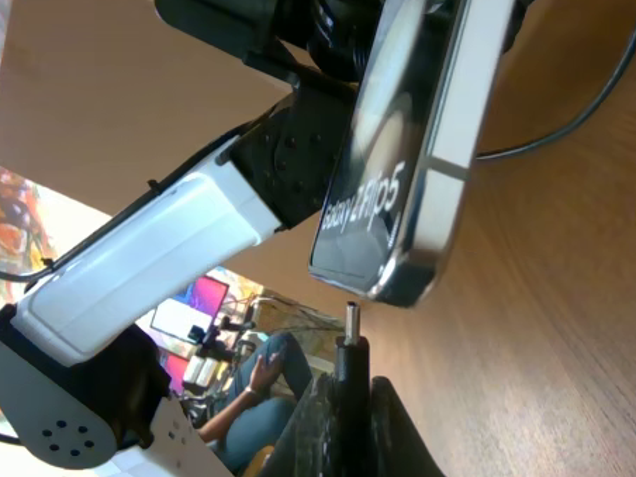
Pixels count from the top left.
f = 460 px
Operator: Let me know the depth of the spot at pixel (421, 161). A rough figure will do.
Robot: 5 centimeters
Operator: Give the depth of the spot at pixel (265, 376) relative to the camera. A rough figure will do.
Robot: 159 centimeters
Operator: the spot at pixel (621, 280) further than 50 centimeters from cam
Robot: No
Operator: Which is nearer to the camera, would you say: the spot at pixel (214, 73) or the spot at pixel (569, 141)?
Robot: The spot at pixel (569, 141)
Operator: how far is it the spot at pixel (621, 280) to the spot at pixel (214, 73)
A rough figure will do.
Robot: 61 centimeters
